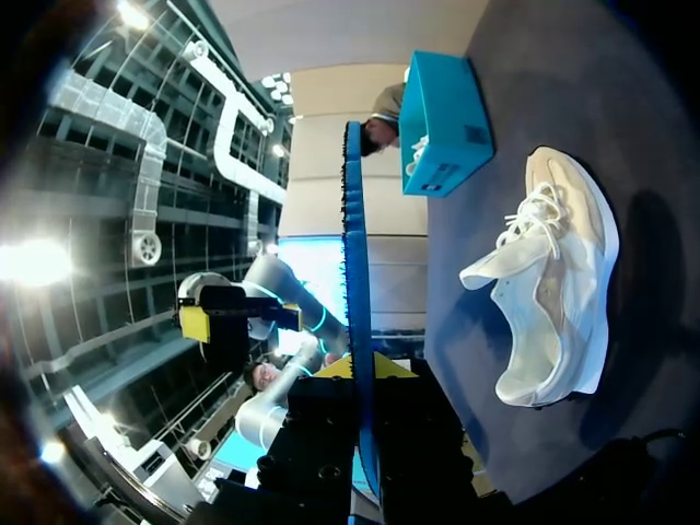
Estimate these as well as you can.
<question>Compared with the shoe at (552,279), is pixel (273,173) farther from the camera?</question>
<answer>Yes.</answer>
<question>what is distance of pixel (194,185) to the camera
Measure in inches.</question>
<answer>163.2 inches.</answer>
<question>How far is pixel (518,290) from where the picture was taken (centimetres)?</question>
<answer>20.6 centimetres.</answer>
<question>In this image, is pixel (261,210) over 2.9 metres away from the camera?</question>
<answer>Yes.</answer>
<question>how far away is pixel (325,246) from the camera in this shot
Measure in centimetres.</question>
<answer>193.1 centimetres.</answer>
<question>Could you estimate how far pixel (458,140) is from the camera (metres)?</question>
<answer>0.363 metres.</answer>
